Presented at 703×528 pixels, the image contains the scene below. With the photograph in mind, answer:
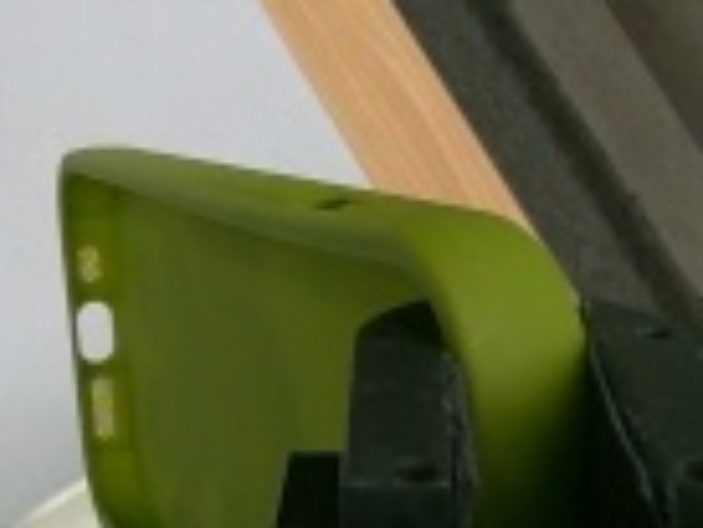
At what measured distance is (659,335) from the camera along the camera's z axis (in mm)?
95

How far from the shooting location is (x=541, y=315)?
0.301ft

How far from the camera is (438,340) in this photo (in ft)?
0.308

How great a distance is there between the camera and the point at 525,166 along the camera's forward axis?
5.000ft

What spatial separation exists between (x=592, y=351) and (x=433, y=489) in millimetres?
26

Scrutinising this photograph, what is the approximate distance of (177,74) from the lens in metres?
0.475

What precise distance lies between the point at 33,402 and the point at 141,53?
0.159 m

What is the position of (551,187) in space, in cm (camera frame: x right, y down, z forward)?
(27.7, -10.5, 153.5)

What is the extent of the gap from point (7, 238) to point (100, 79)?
0.084m

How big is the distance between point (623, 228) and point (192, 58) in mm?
1183

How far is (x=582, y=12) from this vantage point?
1.730m

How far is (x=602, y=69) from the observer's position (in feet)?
5.563

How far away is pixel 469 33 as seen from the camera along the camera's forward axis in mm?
1581

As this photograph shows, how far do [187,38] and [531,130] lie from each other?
112.5cm

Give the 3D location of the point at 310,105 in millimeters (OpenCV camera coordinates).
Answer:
(-17, -70, 504)

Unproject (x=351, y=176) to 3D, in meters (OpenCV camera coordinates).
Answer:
(0.001, -0.038, 0.499)

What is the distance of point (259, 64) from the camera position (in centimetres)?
50.0
